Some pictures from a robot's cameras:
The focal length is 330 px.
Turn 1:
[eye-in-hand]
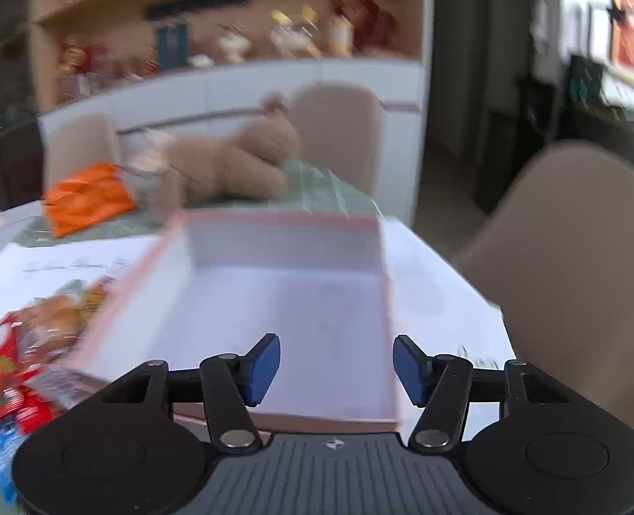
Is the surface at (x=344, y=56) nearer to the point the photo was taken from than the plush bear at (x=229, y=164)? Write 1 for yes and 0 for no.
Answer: 0
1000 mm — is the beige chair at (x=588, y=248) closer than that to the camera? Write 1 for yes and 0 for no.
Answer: 1
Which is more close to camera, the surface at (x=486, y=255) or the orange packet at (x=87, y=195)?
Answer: the orange packet at (x=87, y=195)
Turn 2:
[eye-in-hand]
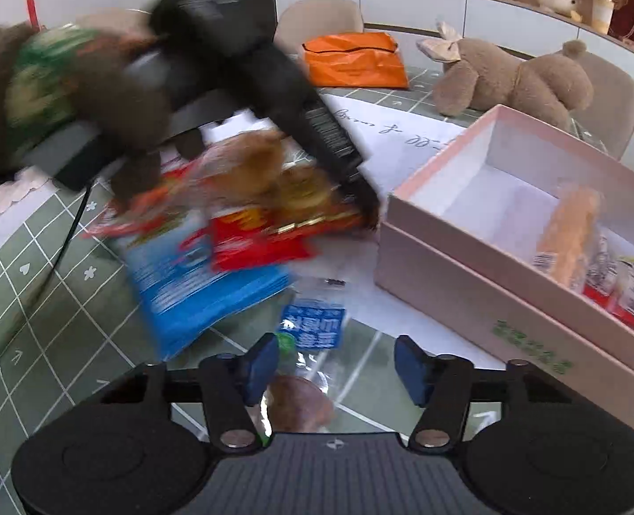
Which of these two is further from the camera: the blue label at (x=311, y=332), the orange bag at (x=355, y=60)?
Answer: the orange bag
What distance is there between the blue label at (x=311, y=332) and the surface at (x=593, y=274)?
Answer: 200 mm
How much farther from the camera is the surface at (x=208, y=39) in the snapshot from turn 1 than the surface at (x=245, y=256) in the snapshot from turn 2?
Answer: 966 mm
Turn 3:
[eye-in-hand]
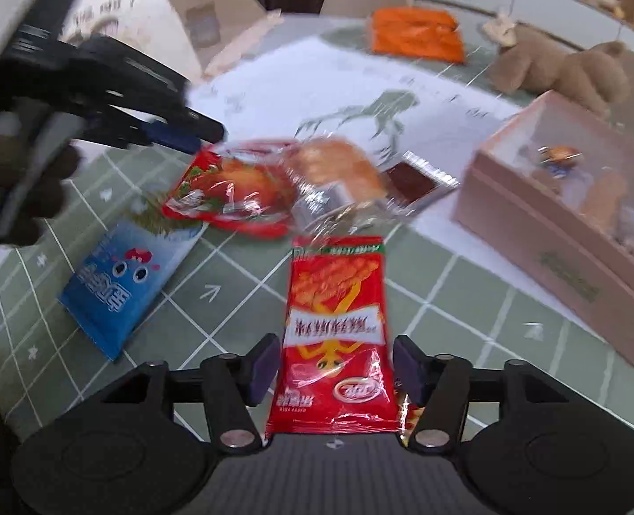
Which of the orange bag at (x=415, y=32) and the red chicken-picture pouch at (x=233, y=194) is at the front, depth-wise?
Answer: the red chicken-picture pouch
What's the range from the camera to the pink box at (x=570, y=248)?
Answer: 163 mm
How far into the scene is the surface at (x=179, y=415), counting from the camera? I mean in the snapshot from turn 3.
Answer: 165 mm
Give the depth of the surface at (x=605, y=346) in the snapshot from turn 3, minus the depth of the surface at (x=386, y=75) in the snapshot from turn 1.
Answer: -939 mm
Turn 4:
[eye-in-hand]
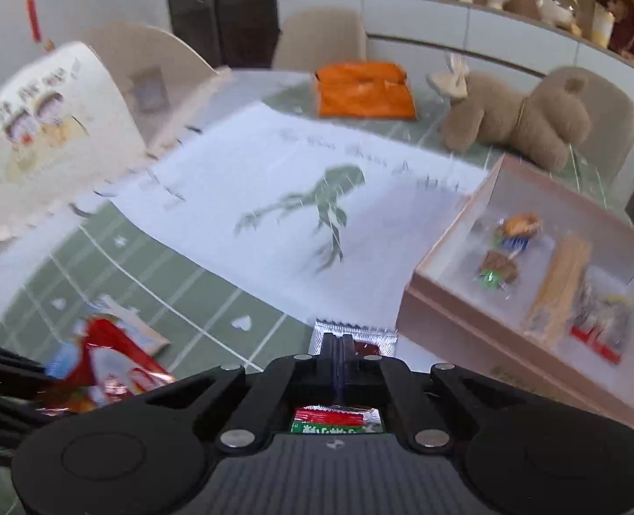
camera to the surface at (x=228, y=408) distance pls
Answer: 74 mm
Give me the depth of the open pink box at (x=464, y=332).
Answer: 182 mm
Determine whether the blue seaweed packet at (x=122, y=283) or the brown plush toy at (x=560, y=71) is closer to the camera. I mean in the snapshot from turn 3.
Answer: the blue seaweed packet
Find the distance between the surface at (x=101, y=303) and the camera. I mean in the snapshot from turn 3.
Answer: 201 mm
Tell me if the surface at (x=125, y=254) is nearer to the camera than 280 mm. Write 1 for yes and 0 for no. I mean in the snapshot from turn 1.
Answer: 0
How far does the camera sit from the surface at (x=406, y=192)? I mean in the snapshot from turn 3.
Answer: 258 mm
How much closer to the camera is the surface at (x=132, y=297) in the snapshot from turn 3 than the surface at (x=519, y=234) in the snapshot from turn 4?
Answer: 68 mm
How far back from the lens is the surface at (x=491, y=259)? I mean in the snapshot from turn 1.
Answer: 639 mm
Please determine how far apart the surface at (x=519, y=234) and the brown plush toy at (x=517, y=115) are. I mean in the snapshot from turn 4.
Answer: 214 mm
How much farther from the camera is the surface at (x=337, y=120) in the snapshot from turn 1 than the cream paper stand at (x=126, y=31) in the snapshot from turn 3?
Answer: 419 mm
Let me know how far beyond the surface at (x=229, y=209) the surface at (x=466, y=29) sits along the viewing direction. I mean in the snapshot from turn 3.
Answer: 721 mm
